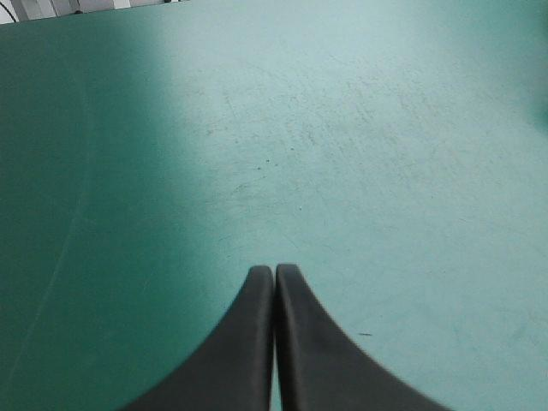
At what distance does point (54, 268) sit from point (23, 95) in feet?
0.879

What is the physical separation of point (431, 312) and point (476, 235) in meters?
0.085

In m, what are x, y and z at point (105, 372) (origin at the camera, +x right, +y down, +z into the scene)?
(-0.103, 0.118, 0.267)

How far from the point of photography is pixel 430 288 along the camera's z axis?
304 mm

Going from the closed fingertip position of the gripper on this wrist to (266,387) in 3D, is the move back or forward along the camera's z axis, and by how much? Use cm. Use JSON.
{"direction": "back", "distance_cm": 5.2}

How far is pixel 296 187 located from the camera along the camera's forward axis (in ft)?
1.241

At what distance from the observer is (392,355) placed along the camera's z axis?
270 millimetres

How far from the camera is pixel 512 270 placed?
313 mm

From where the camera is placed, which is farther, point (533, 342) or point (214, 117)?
point (214, 117)

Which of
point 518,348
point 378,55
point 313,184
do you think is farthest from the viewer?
point 378,55

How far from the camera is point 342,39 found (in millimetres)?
572

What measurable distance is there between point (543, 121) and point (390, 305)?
28.3 cm

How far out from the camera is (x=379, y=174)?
387mm

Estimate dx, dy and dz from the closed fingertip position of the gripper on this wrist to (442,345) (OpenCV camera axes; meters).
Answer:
(0.109, 0.072, 0.155)

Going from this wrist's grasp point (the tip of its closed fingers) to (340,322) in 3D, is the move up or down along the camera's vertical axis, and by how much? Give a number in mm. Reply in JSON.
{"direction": "down", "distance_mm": 62}

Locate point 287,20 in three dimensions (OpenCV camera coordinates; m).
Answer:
(0.024, -0.240, 0.619)

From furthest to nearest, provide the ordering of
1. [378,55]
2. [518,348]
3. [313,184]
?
[378,55], [313,184], [518,348]

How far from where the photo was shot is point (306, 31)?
59.3cm

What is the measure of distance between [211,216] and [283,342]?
271mm

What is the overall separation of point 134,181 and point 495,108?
0.377m

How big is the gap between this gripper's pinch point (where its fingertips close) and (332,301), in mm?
190

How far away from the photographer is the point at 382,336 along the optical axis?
27.9cm

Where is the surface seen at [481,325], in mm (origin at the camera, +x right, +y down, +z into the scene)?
(140, 94, 283)

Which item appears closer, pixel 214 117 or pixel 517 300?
pixel 517 300

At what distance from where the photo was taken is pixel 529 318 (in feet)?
0.938

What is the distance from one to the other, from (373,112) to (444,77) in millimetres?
114

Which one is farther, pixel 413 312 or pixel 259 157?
pixel 259 157
